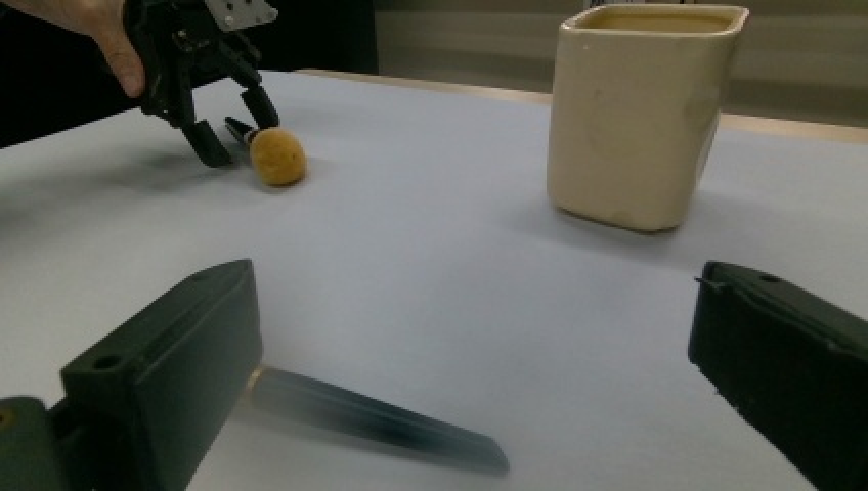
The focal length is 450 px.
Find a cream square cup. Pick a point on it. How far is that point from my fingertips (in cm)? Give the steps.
Where the fingertips would meet: pixel (468, 270), depth ~ 11.2 cm
Cream square cup: pixel (639, 113), depth ~ 21.9 cm
Forward = object depth - fingertip depth = 21.9 - 11.2 = 10.7 cm
Right of the fingertips ~ 9.3 cm
Down from the fingertips ~ -7.2 cm
Distance = sqrt(forward**2 + right**2 + down**2) = sqrt(10.7**2 + 9.3**2 + (-7.2)**2) = 15.9 cm
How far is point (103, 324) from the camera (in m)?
0.23
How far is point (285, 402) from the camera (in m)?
0.18
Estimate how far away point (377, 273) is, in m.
0.25
